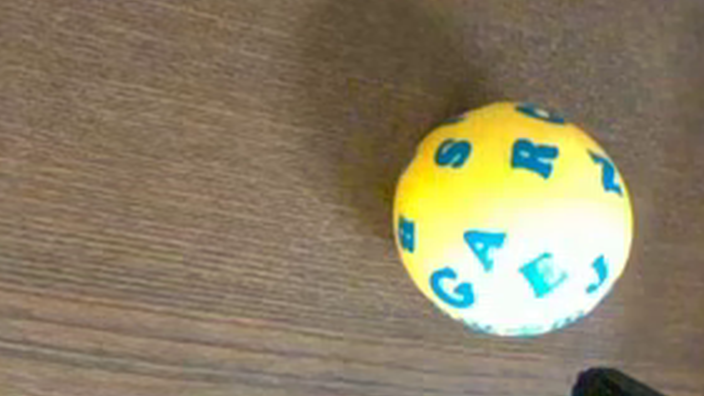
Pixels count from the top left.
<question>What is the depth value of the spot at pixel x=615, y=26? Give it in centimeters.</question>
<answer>30.7</answer>
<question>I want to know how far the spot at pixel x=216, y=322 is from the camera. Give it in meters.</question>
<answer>0.262</answer>
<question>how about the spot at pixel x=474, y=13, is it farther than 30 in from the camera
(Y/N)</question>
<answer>N</answer>
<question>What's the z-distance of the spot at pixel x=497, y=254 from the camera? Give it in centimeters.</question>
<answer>22.6</answer>
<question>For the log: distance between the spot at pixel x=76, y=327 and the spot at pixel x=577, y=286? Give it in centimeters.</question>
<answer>14.5</answer>
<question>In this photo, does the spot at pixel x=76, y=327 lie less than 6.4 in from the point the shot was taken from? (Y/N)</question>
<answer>N</answer>
